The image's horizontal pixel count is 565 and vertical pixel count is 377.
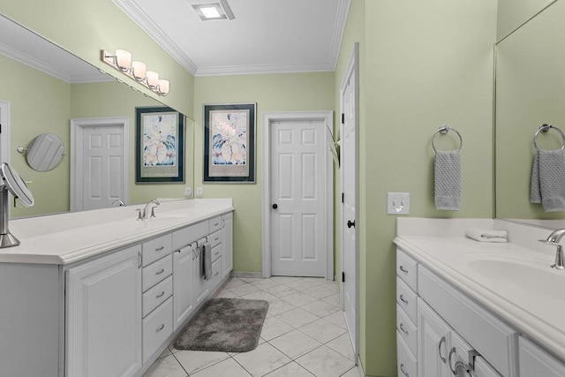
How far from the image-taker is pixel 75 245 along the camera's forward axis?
1.28 m

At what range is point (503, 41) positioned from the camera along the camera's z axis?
146 cm

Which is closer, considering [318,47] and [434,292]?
[434,292]

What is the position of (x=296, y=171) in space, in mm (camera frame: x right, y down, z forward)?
(177, -217, 3619)

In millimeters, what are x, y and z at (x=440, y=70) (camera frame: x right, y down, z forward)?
(876, -654, 1543)

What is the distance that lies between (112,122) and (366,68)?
1.88 metres

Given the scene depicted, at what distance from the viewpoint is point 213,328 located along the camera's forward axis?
2.30 meters

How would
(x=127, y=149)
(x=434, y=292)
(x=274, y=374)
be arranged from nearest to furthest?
(x=434, y=292)
(x=274, y=374)
(x=127, y=149)

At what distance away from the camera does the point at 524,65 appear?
1.34 metres

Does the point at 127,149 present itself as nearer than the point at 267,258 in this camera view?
Yes

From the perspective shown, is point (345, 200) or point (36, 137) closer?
point (36, 137)

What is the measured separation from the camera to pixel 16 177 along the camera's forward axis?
1266 mm

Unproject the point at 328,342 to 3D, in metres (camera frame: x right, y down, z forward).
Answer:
(0.35, 1.18, 2.14)

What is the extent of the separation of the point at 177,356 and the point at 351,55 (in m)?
2.43

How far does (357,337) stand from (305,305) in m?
1.01

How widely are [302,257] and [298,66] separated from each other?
7.92 feet

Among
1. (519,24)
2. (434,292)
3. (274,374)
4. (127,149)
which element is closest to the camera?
(434,292)

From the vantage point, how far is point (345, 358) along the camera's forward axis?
1.94 metres

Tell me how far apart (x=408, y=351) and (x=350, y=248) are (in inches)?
33.7

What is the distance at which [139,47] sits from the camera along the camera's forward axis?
256 centimetres

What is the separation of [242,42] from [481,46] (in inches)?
86.8

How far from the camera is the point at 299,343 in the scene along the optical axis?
2.12 meters

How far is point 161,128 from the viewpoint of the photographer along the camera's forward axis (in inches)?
116
